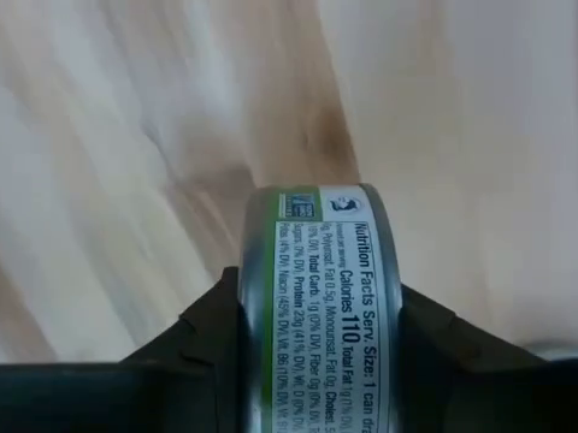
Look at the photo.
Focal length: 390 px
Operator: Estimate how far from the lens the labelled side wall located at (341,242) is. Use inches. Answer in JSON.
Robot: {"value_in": 3.5}
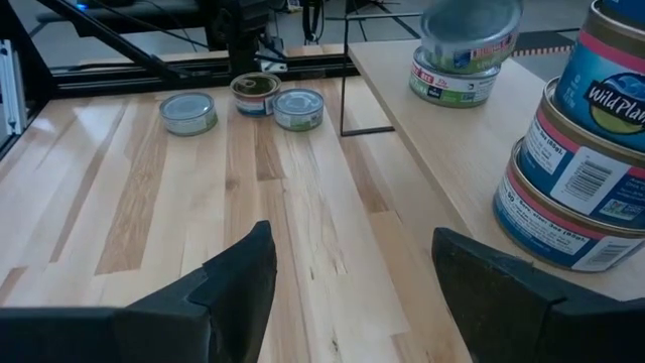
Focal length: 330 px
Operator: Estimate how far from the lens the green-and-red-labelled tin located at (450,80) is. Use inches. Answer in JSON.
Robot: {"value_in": 12.0}
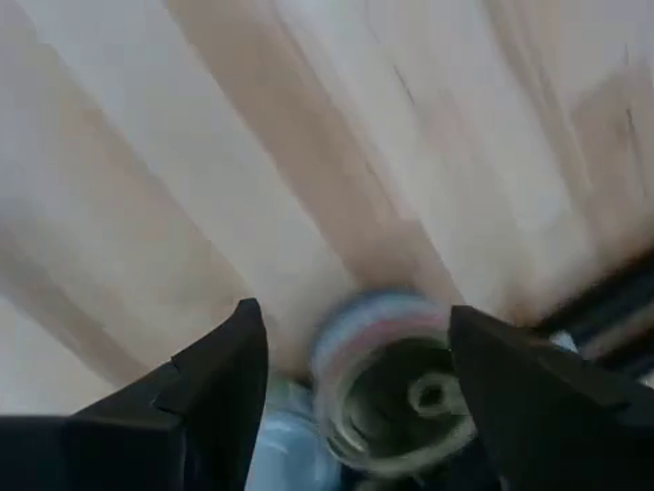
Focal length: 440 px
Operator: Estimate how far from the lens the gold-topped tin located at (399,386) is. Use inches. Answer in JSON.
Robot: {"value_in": 8.5}
